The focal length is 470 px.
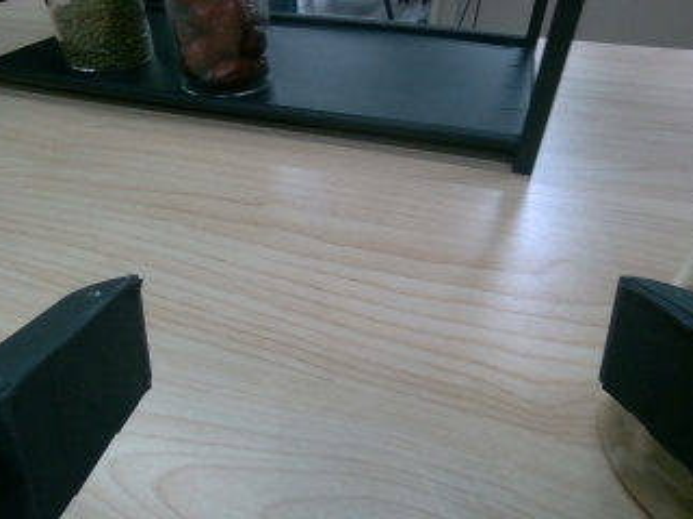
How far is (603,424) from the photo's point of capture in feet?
0.446

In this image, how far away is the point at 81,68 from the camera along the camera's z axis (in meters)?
0.333

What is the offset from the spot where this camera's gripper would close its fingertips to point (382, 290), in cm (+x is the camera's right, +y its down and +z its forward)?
(0.8, 0.6, 6.8)

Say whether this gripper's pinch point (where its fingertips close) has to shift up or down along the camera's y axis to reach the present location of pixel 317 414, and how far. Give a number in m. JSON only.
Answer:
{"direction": "down", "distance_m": 0.040}

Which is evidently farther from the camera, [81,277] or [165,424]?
[81,277]

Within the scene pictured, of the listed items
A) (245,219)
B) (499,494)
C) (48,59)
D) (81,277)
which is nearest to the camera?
(499,494)

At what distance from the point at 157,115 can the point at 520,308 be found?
248mm

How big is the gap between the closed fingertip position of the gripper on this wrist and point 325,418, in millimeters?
50

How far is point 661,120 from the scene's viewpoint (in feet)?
1.000

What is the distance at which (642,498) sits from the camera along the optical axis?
12.0cm

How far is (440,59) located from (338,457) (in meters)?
0.315

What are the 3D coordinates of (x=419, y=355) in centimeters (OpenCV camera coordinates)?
(2.4, 3.2, 15.7)

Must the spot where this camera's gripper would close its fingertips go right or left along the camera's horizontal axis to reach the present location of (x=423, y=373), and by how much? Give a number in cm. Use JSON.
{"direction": "right", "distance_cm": 1.9}

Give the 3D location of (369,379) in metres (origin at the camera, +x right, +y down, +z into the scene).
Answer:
(0.007, 0.038, 0.150)

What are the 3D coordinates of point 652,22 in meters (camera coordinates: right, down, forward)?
(0.891, -0.690, 1.381)

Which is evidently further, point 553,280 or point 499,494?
point 553,280

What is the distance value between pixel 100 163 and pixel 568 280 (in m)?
0.238

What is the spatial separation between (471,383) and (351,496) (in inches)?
2.03

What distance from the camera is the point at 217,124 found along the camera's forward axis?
288 mm

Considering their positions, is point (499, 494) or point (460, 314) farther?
point (460, 314)

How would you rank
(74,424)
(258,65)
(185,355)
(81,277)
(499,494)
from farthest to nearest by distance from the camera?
(258,65), (81,277), (185,355), (499,494), (74,424)

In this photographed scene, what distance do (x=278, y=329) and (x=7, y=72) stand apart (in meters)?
0.303

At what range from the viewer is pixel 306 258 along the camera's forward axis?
0.637ft

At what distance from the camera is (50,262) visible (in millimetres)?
189

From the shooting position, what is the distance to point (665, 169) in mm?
255

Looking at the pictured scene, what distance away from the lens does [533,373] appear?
0.502 feet

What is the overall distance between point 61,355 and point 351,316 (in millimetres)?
115
